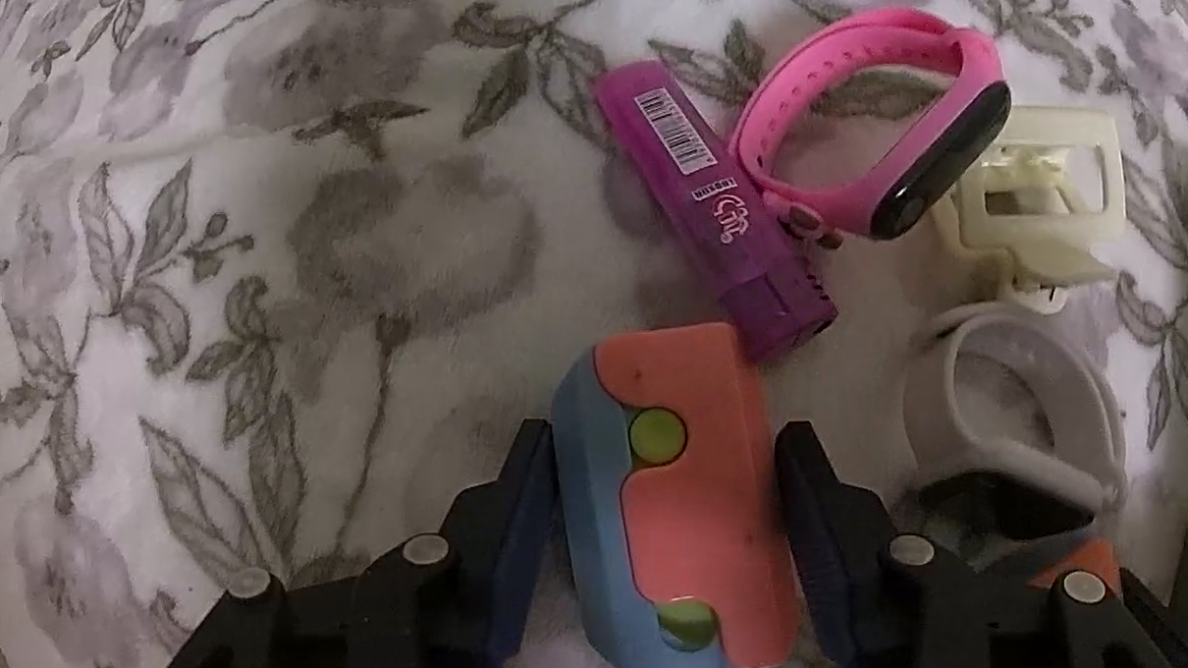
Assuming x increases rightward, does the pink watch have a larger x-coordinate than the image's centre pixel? yes
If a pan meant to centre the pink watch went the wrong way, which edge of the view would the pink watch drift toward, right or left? right
